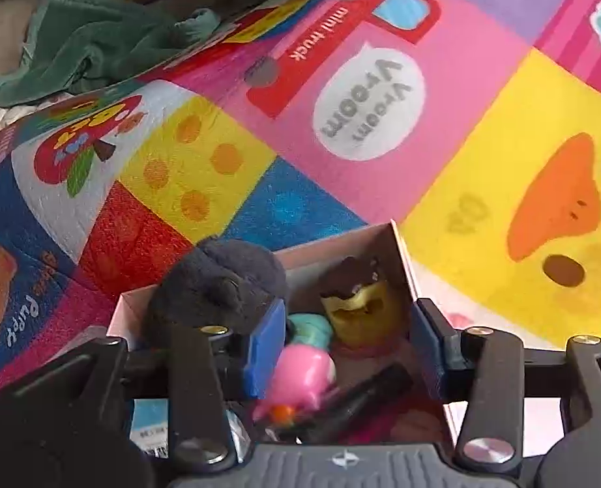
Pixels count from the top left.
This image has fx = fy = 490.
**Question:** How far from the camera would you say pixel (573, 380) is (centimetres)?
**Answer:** Roughly 7.7 cm

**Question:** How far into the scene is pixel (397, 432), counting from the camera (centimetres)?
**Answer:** Roughly 23.4 cm

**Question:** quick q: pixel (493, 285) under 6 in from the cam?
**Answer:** Nope

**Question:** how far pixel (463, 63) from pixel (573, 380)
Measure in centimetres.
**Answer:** Roughly 30.9 cm

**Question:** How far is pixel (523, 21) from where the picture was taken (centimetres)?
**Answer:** Roughly 33.1 cm

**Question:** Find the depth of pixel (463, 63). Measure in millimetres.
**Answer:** Roughly 331 mm

